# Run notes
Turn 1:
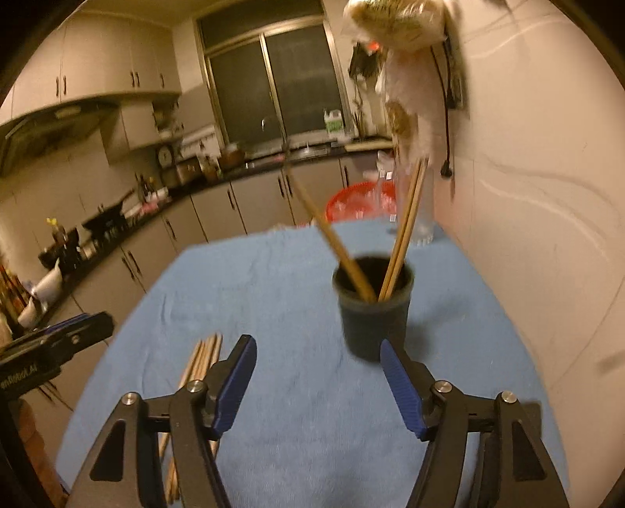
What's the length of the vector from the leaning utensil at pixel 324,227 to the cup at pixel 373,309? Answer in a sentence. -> It comes to 0.09 metres.
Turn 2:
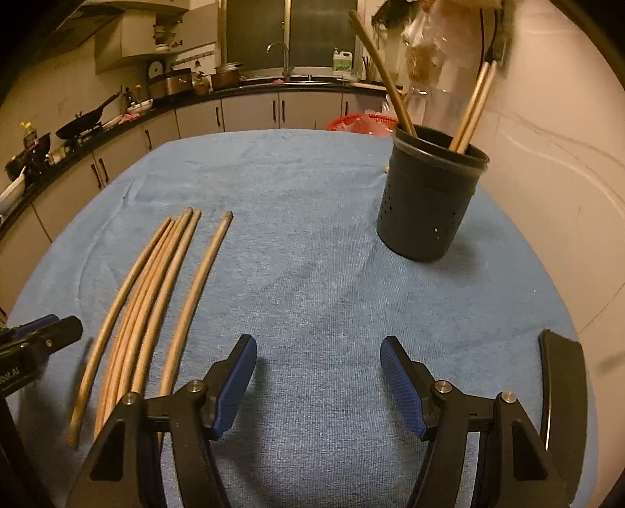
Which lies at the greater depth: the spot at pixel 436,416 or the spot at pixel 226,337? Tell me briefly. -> Probably the spot at pixel 226,337.
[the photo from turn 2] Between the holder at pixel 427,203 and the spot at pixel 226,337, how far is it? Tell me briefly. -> Roughly 0.16 metres.
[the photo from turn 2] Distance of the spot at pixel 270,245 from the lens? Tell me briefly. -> 0.20 metres.
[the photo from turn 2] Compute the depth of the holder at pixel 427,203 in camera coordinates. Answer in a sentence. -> I'd estimate 0.15 metres.
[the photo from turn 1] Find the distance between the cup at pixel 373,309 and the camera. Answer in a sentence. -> That's 0.21 metres.
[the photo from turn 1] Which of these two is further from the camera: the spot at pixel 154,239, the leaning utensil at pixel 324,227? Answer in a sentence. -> My answer is the spot at pixel 154,239.
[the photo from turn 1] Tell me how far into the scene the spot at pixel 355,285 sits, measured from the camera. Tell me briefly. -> 0.26 metres from the camera.
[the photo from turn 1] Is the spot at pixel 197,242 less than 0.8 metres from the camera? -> no
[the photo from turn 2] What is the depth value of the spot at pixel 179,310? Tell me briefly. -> About 0.15 metres.
